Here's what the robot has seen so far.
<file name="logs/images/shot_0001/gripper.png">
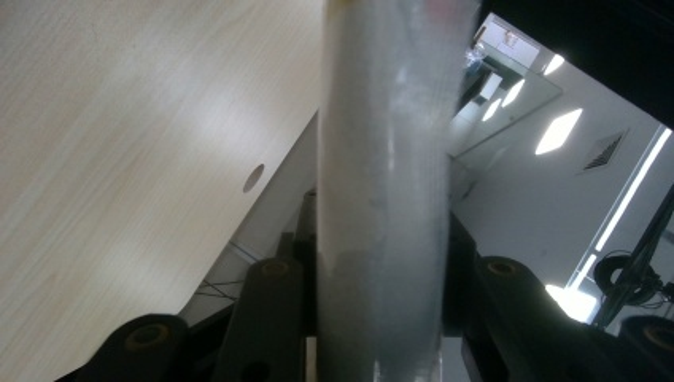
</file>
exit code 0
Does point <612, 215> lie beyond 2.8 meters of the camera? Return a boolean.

False

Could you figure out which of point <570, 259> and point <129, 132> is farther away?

Looking at point <570, 259> and point <129, 132>, the one further back is point <570, 259>.

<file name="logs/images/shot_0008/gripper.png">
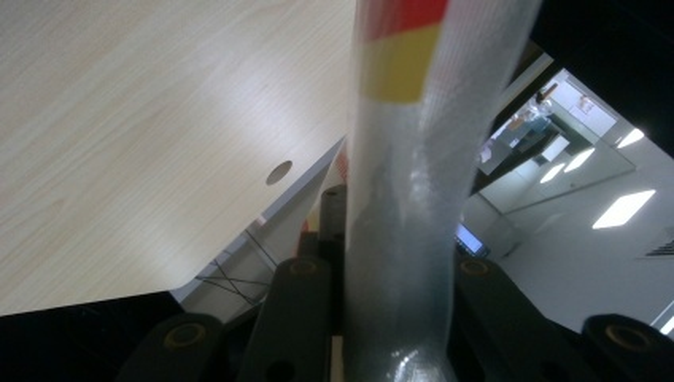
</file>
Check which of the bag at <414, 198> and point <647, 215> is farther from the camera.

Ranking the bag at <414, 198> and point <647, 215> by depth, the farther comes out as point <647, 215>.

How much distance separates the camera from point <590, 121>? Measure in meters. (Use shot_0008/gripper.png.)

The range from the camera to point <590, 121> is 3.22 meters.

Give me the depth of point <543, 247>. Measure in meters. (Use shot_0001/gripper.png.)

The camera is separated from point <543, 247> by 2.47 meters.

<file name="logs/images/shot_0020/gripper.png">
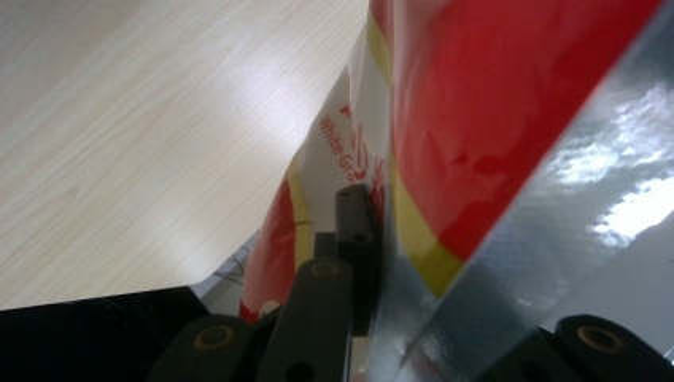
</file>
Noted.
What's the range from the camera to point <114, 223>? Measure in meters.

From the lens, point <114, 223> is about 0.30 meters away.

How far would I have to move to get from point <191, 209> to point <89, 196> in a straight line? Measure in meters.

The Euclidean distance from point <191, 209> to point <89, 196> measures 0.13 meters.

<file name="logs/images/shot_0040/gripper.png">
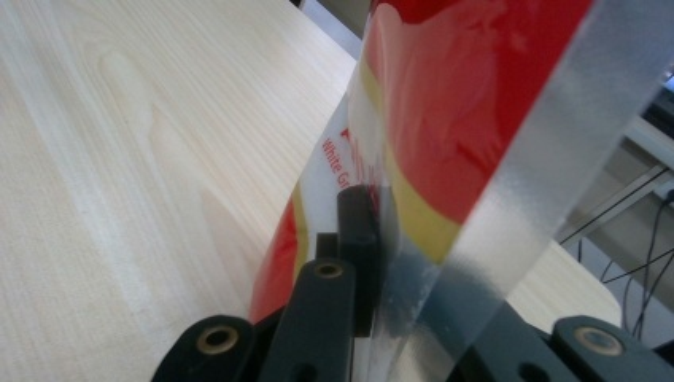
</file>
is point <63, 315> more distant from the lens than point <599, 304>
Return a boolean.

False

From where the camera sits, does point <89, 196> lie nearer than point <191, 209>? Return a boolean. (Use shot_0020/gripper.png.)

True

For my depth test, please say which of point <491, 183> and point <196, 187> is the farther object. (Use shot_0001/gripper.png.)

Of point <491, 183> and point <196, 187>, the camera is farther from point <491, 183>.

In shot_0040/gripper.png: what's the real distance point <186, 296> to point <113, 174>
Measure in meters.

Point <186, 296> and point <113, 174> sit about 0.09 meters from each other.

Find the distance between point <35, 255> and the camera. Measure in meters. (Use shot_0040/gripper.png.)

The camera sees point <35, 255> at a depth of 0.15 meters.

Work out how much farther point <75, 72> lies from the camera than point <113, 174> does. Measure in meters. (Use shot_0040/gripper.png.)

The difference in camera distance, point <75, 72> minus point <113, 174>, is 0.05 meters.

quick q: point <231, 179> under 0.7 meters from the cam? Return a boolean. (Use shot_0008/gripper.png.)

True

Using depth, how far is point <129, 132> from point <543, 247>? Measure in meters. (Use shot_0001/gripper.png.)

The straight-line distance between point <129, 132> and point <543, 247> is 2.81 meters.

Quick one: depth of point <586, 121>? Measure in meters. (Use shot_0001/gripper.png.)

Relative to the camera, point <586, 121> sits at a depth of 2.72 meters.

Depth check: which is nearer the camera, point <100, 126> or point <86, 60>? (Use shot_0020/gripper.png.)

In the comparison between point <100, 126> and point <86, 60>, the closer to the camera is point <86, 60>.

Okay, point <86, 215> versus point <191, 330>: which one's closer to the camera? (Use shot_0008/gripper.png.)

Between point <86, 215> and point <191, 330>, the lens is nearest to point <191, 330>.

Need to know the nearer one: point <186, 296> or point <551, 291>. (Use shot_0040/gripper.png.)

Checking point <186, 296> against point <551, 291>, the one with less depth is point <186, 296>.

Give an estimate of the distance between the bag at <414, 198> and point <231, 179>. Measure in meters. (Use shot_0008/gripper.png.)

Straight-line distance, the bag at <414, 198> to point <231, 179>: 0.39 meters.

